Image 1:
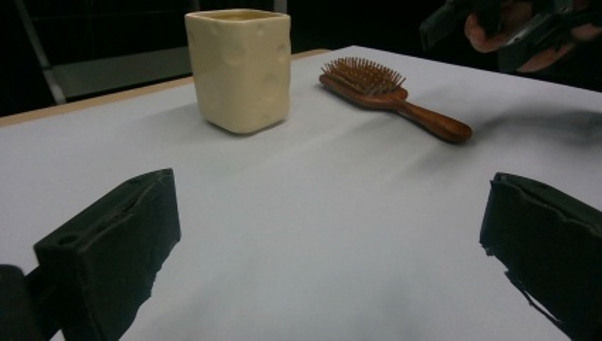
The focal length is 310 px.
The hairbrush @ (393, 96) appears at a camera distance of 39.4 cm.
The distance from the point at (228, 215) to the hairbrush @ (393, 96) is 27.5 cm.
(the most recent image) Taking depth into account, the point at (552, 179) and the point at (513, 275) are 25.6 cm apart.
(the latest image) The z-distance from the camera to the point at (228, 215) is 22.2 cm.
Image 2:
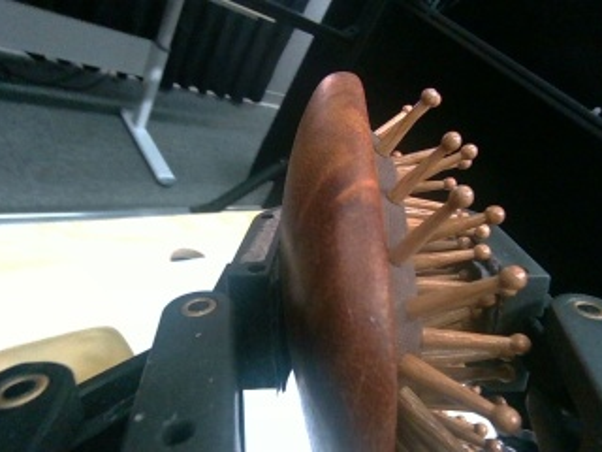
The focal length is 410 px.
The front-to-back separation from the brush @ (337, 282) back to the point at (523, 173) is 97.3 cm.
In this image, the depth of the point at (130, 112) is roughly 181.4 cm.
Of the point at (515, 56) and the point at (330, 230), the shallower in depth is the point at (330, 230).
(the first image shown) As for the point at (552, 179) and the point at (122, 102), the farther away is the point at (122, 102).
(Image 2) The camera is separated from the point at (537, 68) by 100.6 cm.
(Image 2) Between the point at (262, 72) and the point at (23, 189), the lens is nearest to the point at (23, 189).
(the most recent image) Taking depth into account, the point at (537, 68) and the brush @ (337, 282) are 119.4 cm apart.
